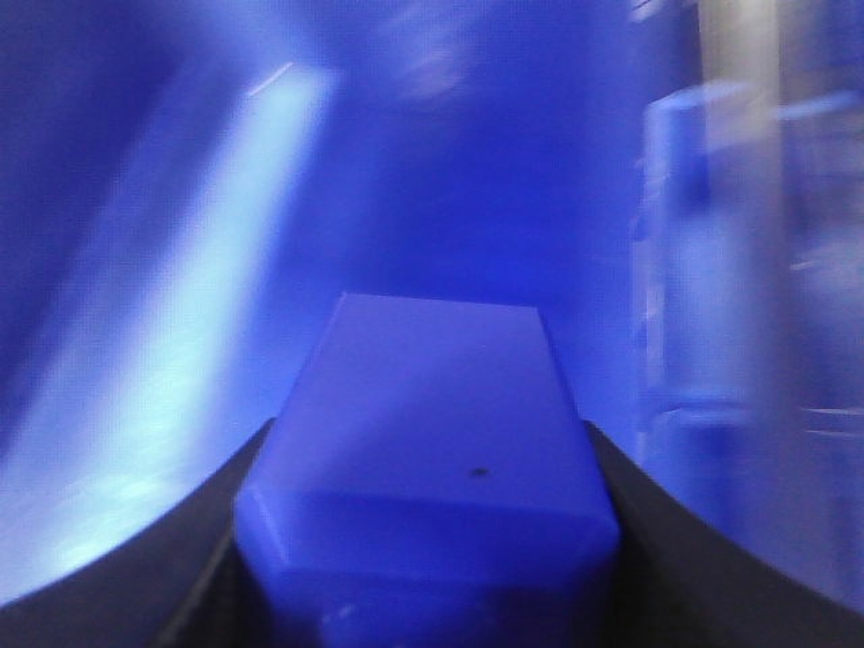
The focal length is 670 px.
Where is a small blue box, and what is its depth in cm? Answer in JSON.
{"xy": [429, 447], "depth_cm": 9.0}
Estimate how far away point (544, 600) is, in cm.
7.9
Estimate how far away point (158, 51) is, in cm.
48.9
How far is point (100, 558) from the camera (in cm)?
7.7
